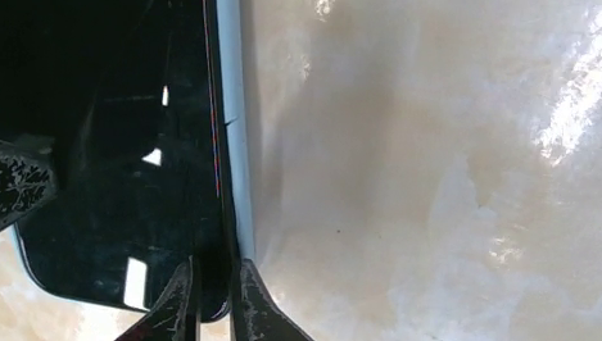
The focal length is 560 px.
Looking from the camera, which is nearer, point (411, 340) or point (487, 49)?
point (487, 49)

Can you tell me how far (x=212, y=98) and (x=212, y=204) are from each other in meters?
0.028

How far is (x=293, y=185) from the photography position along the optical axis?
14.9 cm

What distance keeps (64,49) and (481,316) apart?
0.422 ft

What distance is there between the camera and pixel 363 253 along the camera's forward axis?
153mm

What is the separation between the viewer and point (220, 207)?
0.144 metres

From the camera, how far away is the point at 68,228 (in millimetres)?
154

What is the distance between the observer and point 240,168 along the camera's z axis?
5.60 inches

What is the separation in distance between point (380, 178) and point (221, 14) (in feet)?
0.184

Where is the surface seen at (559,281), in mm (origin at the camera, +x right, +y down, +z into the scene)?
(63, 28, 145)

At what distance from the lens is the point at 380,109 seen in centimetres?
13.6

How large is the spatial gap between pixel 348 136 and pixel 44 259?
99 mm

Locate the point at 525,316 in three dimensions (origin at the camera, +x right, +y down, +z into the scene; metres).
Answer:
(0.058, 0.038, 0.150)

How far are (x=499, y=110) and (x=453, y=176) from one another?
19 millimetres

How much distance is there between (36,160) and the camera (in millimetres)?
135

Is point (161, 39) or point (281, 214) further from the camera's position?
point (281, 214)

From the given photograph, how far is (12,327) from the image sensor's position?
0.197 meters

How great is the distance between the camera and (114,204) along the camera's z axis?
14.8 centimetres

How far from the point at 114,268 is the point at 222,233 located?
0.037m

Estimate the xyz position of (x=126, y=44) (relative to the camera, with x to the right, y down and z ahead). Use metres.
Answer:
(-0.042, -0.031, 0.131)
